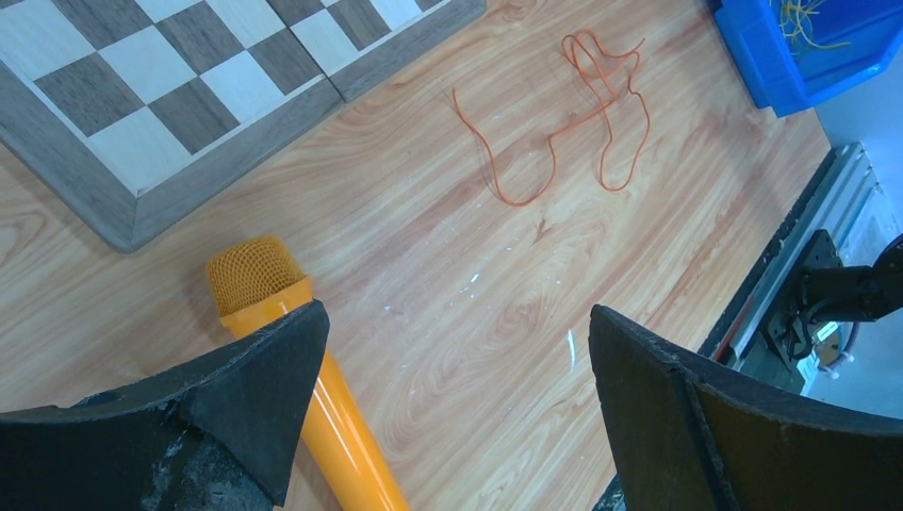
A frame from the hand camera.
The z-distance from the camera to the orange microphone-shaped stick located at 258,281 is 22.4 cm.
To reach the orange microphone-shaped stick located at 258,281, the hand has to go left.
